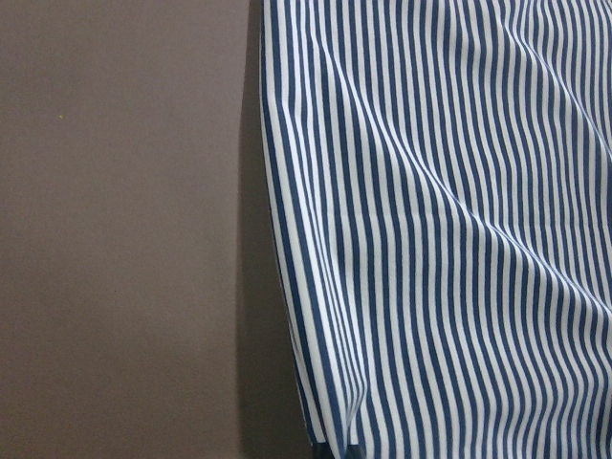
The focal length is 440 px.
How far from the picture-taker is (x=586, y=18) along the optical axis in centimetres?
25.5

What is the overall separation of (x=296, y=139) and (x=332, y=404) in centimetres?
10.7

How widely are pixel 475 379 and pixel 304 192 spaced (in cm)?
11.4

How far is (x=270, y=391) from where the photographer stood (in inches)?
6.99

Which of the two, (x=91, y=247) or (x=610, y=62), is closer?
(x=91, y=247)

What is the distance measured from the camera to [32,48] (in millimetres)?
173

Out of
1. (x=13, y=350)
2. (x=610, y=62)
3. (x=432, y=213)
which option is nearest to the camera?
(x=13, y=350)

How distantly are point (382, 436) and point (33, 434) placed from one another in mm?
131

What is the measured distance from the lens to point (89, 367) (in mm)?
161

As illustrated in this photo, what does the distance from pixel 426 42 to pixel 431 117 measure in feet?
0.128

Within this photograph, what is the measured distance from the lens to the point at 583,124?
9.34 inches

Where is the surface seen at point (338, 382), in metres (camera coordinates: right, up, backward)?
(0.012, -0.054, -0.160)

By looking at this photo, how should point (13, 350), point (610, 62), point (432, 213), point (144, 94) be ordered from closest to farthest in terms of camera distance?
point (13, 350), point (144, 94), point (432, 213), point (610, 62)

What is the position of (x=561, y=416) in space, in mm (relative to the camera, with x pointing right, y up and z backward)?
(122, -88, -211)

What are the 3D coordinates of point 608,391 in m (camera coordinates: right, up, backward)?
(0.149, -0.079, -0.218)

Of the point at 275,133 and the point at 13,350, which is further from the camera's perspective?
the point at 275,133

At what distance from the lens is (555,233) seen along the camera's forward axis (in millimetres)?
228

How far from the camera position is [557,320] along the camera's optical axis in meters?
0.217

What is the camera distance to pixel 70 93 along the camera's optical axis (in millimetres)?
175

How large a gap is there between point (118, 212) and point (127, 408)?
2.88 inches

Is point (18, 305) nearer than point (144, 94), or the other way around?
point (18, 305)

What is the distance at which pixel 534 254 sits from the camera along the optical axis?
222 millimetres

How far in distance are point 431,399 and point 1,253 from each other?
180 mm
